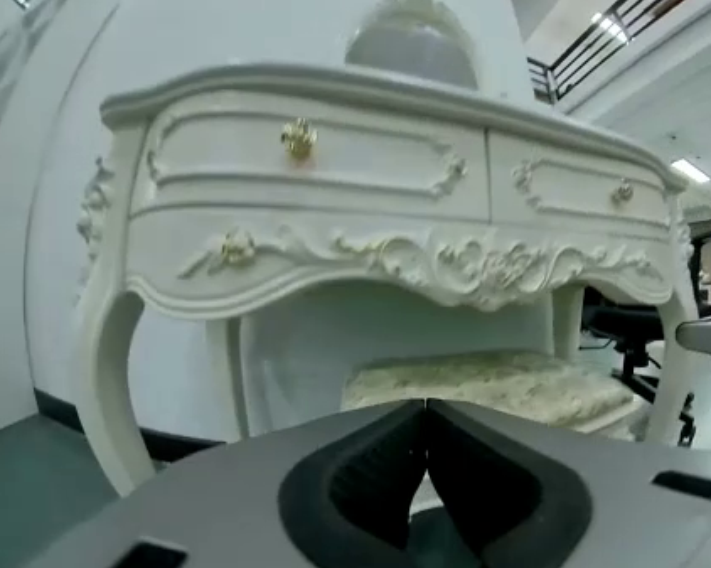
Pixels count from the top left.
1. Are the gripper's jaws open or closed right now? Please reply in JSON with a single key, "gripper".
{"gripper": "closed"}
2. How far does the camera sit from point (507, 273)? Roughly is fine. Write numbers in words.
twenty-four centimetres
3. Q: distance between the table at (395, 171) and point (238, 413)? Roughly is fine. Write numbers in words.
sixty-five centimetres
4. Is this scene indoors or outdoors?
Indoors
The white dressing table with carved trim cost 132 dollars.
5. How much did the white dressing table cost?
132 dollars
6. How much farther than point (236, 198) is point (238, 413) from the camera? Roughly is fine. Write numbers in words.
thirty-seven centimetres
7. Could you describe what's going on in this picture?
An ornate white piece of furniture with carved floral trim, curved legs and two drawers stands against a pale wall. A low seat with a patterned, cushioned top is tucked beneath it. The gripper is in the foreground, and a railing and ceiling lights can be seen in the background.
